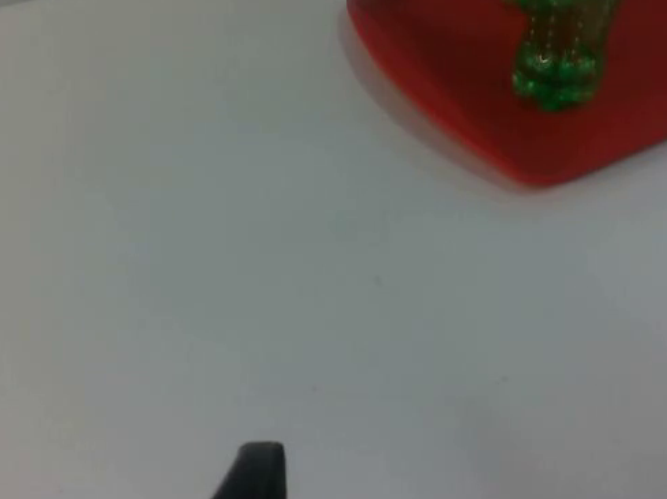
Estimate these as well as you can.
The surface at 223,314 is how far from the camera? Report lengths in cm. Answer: 48.9
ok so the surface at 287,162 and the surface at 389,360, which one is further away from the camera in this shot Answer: surface at 287,162
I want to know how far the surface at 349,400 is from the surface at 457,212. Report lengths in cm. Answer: 15.8
